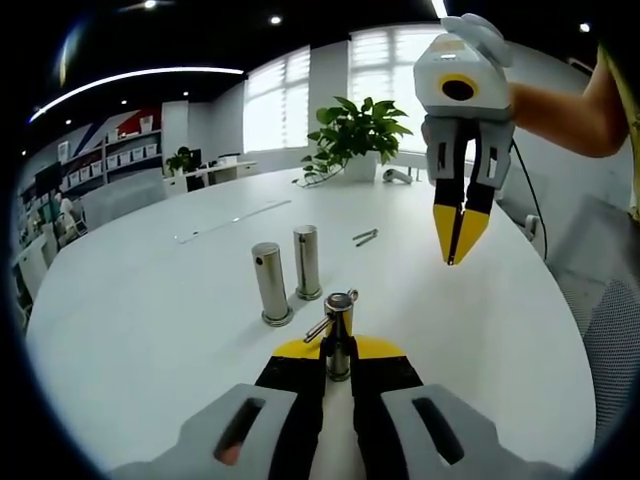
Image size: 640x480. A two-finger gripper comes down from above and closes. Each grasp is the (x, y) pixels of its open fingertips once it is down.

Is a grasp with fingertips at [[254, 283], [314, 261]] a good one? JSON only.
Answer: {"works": false, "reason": "blocked"}

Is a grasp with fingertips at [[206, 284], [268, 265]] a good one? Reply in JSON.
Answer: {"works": false, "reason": "slips"}

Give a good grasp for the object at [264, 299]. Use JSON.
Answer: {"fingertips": [[245, 280], [299, 287]]}

